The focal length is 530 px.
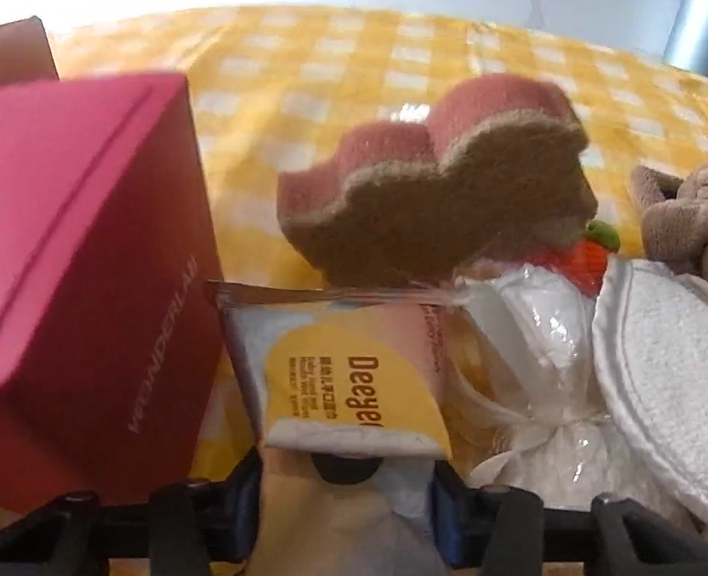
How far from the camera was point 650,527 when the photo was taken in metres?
0.071

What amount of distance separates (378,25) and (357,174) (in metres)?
0.328

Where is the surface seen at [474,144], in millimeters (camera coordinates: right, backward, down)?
(40, -173, -49)

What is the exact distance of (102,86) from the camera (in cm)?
14.5

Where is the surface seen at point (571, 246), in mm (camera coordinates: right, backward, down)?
(92, -213, -19)

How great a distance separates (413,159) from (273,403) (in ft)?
0.341

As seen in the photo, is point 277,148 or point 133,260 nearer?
point 133,260

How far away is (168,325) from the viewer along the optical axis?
0.161 m

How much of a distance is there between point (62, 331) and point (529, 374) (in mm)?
139

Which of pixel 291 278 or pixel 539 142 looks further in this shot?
pixel 291 278

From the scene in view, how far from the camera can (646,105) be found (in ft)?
1.257

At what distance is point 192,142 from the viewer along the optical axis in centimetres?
16.3

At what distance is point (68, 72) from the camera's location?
0.395m

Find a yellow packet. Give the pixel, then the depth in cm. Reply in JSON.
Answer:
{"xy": [349, 384], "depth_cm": 12.0}

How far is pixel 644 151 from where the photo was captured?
0.333 metres

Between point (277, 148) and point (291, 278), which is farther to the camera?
point (277, 148)

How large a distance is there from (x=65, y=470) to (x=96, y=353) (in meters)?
0.030

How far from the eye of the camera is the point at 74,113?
0.446 ft
